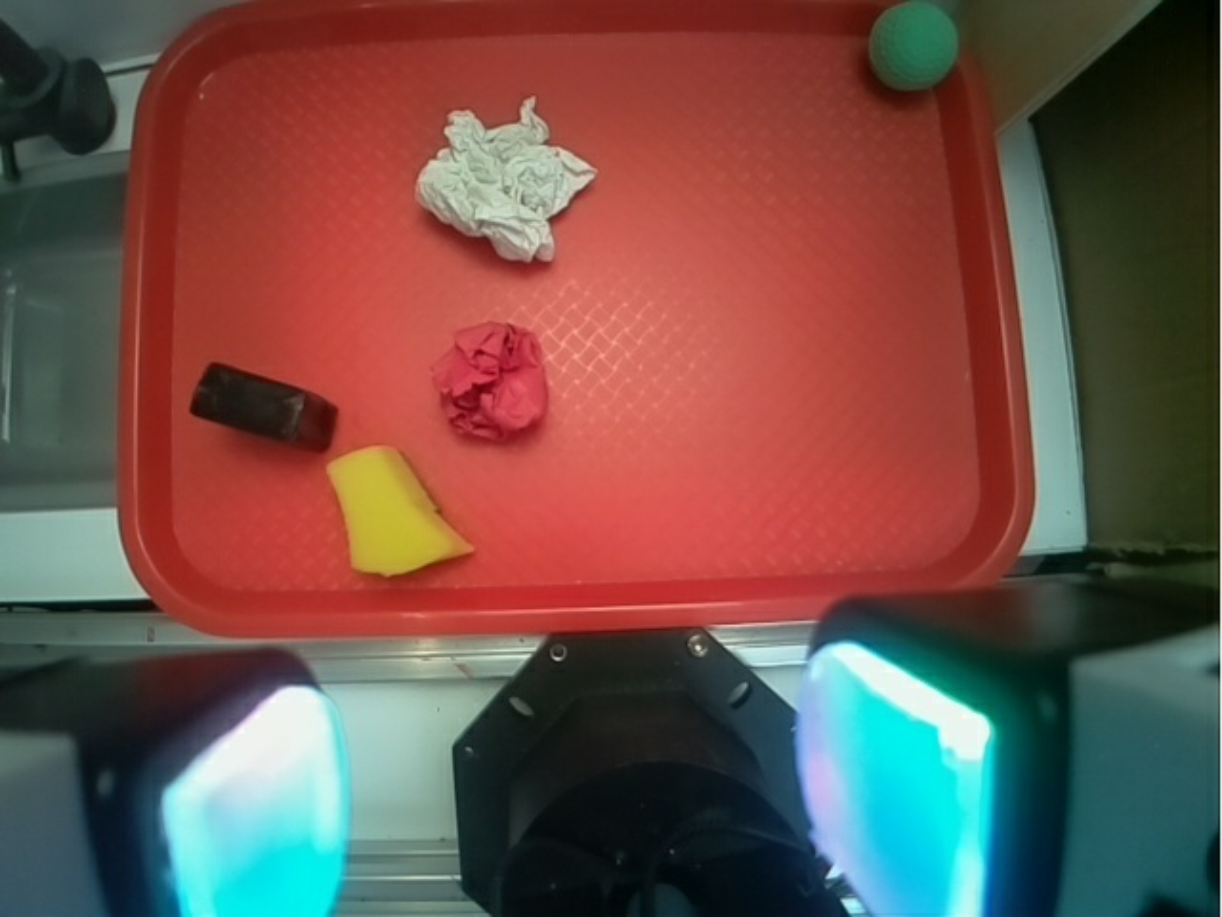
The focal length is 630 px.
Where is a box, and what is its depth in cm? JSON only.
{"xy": [264, 404], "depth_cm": 24.1}
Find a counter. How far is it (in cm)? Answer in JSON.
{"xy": [380, 679], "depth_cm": 27.9}
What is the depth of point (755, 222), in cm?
29.2
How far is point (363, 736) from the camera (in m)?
0.277
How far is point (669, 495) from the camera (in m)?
0.284
